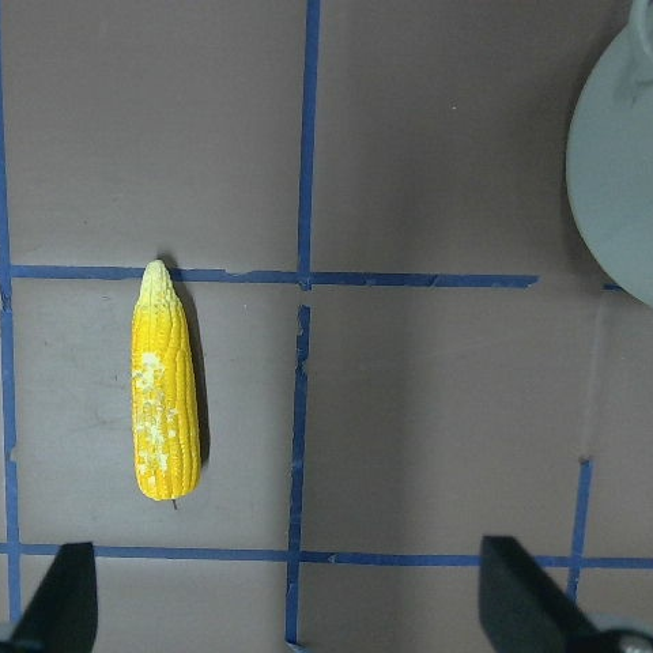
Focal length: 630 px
Ignoring sideways offset, the corn located at 162,363 is ahead of the fingertips along the gripper's axis by thirty-one centimetres.
Seen from the wrist camera, the corn located at 162,363 is offset from the fingertips by seven centimetres to the left.
